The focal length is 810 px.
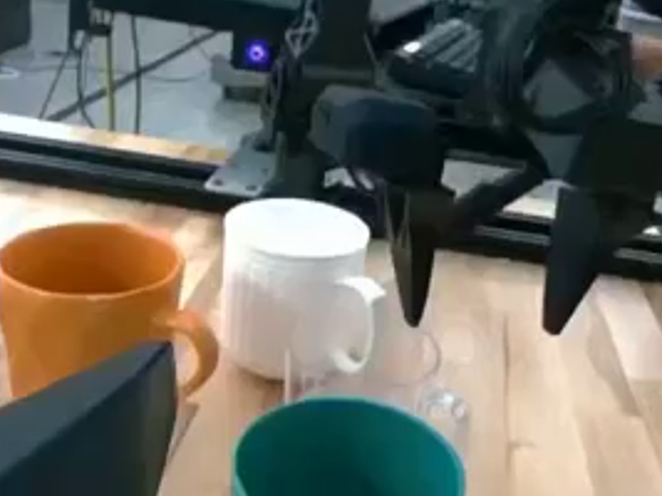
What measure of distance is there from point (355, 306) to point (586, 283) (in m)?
0.134

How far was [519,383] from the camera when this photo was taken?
1.689ft

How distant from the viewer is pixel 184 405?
1.501ft

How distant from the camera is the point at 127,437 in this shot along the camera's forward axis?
93 mm

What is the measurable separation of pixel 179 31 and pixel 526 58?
2.814 feet

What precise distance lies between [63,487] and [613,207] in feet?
1.071

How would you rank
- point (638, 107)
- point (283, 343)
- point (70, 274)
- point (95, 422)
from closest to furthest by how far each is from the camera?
point (95, 422)
point (638, 107)
point (70, 274)
point (283, 343)

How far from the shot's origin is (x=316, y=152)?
0.696 m

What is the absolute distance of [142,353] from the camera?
0.103 meters

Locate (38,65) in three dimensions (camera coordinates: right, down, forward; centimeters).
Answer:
(-150.8, -94.9, 426.8)

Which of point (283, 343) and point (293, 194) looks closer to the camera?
point (283, 343)

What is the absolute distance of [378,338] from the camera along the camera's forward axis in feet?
1.806

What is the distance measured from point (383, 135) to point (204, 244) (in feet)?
1.190

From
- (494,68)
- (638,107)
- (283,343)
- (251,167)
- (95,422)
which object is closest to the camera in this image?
(95,422)

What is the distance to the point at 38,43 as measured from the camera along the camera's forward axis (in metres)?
4.539

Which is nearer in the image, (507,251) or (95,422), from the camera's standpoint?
(95,422)

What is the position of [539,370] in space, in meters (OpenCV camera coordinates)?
(0.141, 0.083, 0.534)

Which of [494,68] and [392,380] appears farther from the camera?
[392,380]

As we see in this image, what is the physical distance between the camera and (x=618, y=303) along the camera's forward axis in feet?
2.103

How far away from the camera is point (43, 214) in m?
0.679

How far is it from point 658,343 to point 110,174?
1.601 feet

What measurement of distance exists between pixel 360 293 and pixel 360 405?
0.481 feet

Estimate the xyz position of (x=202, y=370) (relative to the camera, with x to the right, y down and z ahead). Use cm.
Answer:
(-6.1, 5.8, 39.1)
